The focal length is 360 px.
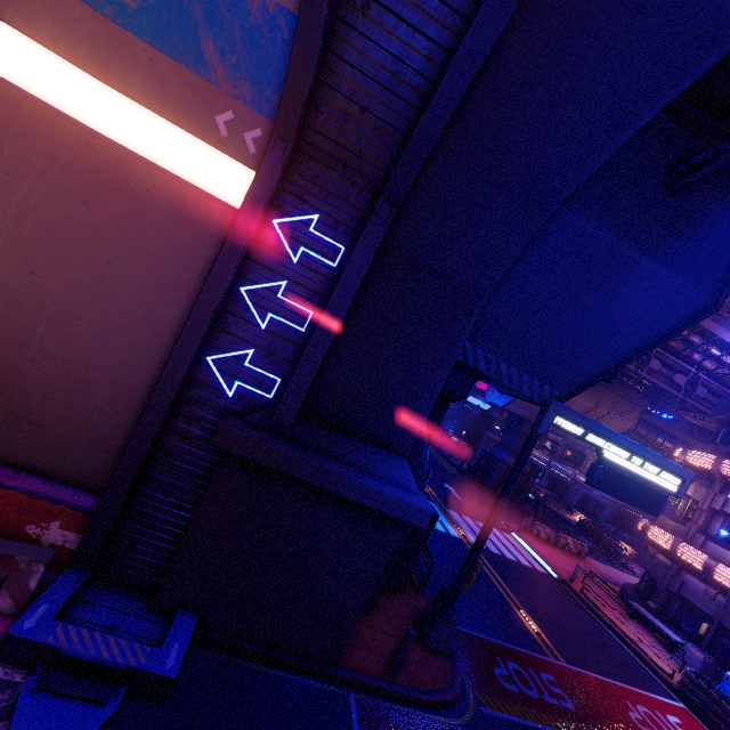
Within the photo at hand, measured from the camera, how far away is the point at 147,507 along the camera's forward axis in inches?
275

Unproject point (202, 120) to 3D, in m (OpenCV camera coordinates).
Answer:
(-2.90, -4.36, 6.51)

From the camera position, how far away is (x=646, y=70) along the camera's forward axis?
488 centimetres

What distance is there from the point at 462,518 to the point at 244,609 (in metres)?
17.8

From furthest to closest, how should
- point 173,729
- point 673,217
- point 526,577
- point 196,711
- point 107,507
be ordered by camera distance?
point 526,577
point 673,217
point 107,507
point 196,711
point 173,729

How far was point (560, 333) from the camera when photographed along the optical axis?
382 inches

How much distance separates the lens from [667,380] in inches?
1125

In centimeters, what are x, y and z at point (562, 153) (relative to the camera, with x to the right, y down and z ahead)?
(325, -348, 600)

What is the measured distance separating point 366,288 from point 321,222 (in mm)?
1501

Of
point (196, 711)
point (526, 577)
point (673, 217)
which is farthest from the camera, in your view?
point (526, 577)

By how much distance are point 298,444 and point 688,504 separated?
2350cm

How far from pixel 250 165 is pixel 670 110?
277ft

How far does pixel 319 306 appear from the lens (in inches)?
281

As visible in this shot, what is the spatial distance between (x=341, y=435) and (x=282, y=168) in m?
5.12

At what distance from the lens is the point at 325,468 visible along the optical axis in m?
6.82

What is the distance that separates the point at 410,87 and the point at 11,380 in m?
8.65

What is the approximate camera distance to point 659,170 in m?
7.77

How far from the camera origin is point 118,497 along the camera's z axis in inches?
263

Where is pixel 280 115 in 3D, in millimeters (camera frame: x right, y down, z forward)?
(-1421, -4166, 6102)

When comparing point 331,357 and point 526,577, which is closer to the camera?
point 331,357

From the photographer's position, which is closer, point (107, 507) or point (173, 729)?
point (173, 729)

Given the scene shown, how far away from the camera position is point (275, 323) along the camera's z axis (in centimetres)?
703

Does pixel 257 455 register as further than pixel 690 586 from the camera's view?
No
